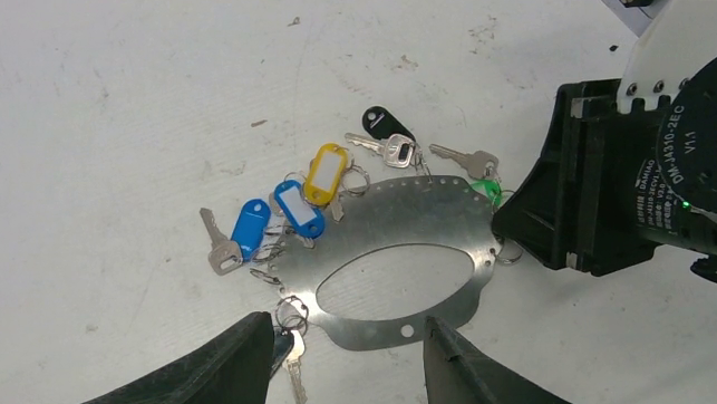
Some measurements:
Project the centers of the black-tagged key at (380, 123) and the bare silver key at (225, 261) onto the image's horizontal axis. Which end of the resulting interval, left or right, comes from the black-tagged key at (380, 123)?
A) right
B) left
A
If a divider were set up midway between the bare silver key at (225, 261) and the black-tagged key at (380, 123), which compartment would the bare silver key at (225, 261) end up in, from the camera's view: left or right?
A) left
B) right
A
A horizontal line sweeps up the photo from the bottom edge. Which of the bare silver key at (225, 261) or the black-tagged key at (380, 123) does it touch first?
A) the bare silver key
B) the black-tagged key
A
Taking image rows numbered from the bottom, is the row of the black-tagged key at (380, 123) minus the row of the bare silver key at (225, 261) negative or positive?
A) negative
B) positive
B
